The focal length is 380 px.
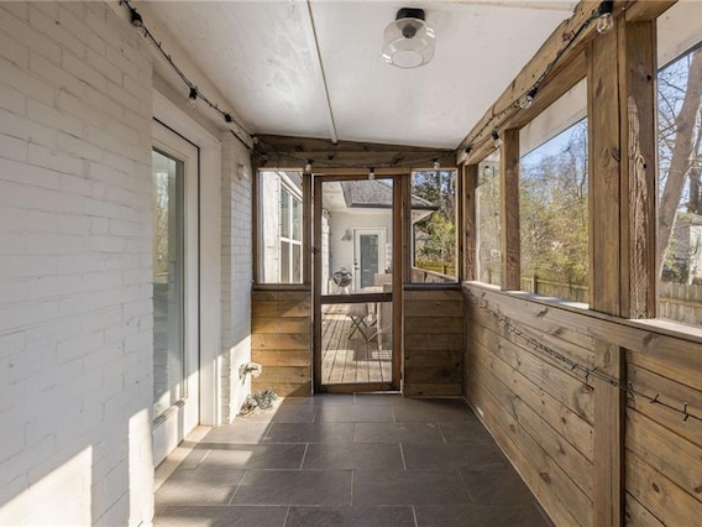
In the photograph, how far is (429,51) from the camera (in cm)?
178

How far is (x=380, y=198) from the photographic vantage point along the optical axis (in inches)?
151

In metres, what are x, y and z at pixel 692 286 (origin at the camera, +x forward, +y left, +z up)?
(1.23, -1.12, -0.08)

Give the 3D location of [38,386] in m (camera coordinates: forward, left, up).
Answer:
(1.28, 1.01, -0.40)

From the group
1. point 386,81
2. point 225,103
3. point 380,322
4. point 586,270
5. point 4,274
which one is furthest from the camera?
point 380,322

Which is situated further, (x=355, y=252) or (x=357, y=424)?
(x=355, y=252)

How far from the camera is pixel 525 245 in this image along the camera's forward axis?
8.26 feet

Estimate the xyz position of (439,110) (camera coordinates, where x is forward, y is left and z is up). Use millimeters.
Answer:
(2783, -646, 1110)

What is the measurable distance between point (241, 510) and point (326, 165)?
2.77 metres

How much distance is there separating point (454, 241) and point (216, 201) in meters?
2.16

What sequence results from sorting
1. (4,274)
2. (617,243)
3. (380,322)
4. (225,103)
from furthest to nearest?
(380,322) > (225,103) > (617,243) > (4,274)

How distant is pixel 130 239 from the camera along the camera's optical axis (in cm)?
174

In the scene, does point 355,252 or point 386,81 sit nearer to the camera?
point 386,81

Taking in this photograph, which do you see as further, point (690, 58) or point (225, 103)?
point (225, 103)

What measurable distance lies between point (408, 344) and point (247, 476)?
1832mm

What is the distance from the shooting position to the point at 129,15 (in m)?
1.69

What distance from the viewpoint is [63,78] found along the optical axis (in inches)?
54.5

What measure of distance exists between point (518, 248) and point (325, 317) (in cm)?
195

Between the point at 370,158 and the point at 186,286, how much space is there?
198 centimetres

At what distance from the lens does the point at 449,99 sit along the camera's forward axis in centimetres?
259

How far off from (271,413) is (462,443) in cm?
157

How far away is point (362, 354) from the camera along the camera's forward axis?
391 centimetres

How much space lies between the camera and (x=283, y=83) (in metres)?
2.51
